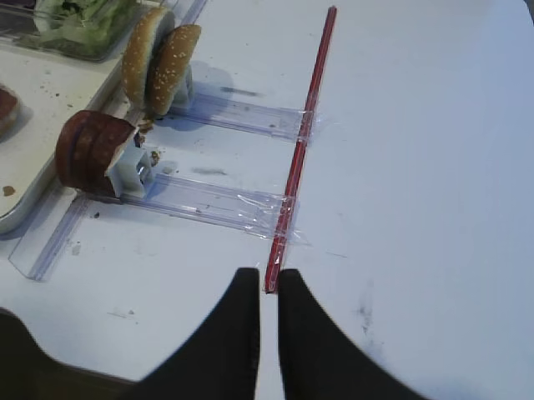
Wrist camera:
[request] how far is the red strip near 300,142 in front of gripper along the direction its pointing
Answer in a sentence.
[reply] Measured along the approach axis, the fingertips are short of the red strip near 300,142 by 28 centimeters.
[request] What's the lateral misalignment of the red strip near 300,142 relative to the jaws? Answer in a sentence.
[reply] Lining my fingers up with the red strip near 300,142 takes a sideways move of 3 centimeters right.
